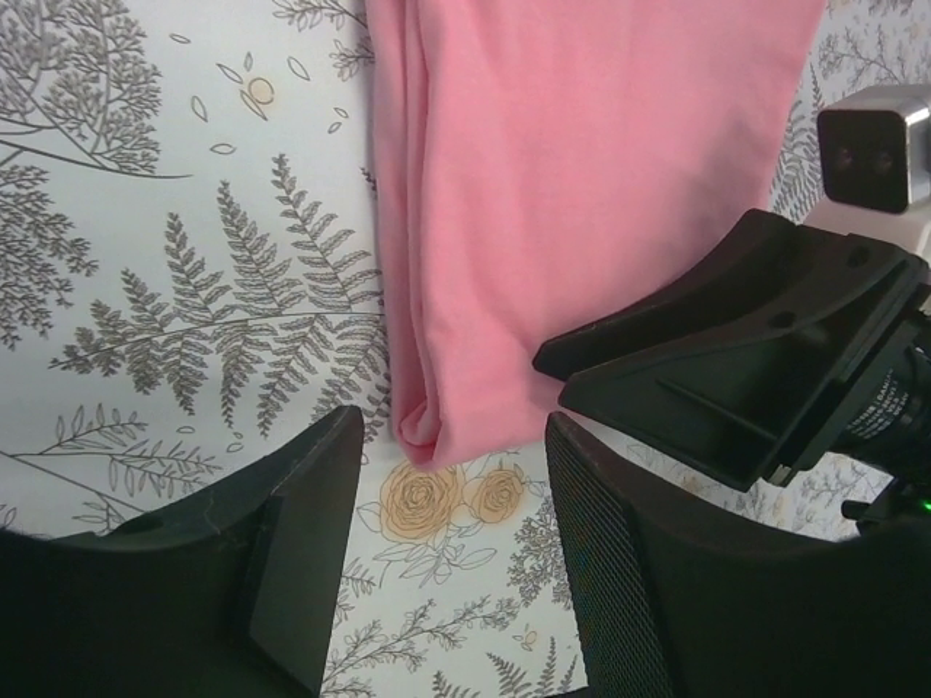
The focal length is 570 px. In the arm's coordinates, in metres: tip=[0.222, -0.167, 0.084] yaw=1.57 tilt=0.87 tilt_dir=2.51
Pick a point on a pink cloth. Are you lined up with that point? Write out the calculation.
Pink cloth: pixel (573, 146)
Going straight down, the gripper lands at: (340, 371)
Offset right in the image ≈ 0.087 m
Offset up in the image ≈ 0.081 m
Image right, in the arm's axes = (cos(yaw), sin(yaw)) = (cos(1.57), sin(1.57)) = (0.001, 1.000)
Image up, in the arm's axes = (-sin(yaw), cos(yaw)) = (-1.000, 0.001)
Move = offset right · image right + offset up · image up = 0.087 · (0.001, 1.000) + 0.081 · (-1.000, 0.001) = (-0.081, 0.087) m
New position = tip + move = (0.222, -0.167) + (-0.081, 0.087) = (0.141, -0.080) m
Distance to move = √((-0.081)² + 0.087²) = 0.119 m
Lined up (within 0.02 m)? 0.119 ≥ 0.02, so no
